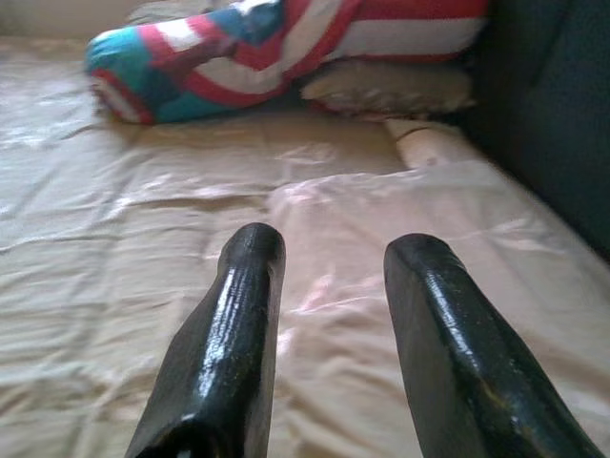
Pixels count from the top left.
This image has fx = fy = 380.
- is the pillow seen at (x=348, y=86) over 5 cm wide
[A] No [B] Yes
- [B]
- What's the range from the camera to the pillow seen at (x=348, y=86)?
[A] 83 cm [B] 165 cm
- [A]
